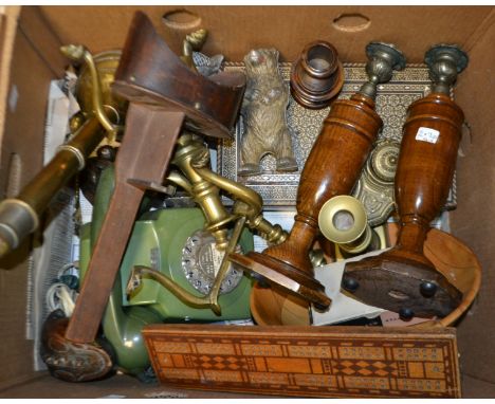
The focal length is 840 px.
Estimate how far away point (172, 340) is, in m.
0.971
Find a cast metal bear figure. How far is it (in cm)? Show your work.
Position in the image: (264, 114)
Opposite edges: (259, 172), (262, 49)
Size in the image = √((262 − 259)² + (172 − 49)²) = 123 px
Real size ≈ 16.4 cm
Depth = focal length × real size ÷ size in the image = 840 × 16.4 ÷ 123 = 112.0 cm
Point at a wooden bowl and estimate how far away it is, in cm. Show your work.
Position in the image: (435, 252)
Opposite edges: (251, 311), (479, 267)
Size in the image = √((479 − 251)² + (311 − 267)²) = 232 px
Real size ≈ 29.7 cm
Depth = focal length × real size ÷ size in the image = 840 × 29.7 ÷ 232 = 107.5 cm
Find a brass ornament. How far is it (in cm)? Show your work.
Position in the image: (379, 182)
Opposite edges: (372, 226), (385, 139)
Size in the image = √((385 − 372)² + (226 − 139)²) = 88 px
Real size ≈ 11.6 cm
Depth = focal length × real size ÷ size in the image = 840 × 11.6 ÷ 88 = 110.7 cm
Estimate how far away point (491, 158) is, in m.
1.059
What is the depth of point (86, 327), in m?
0.967
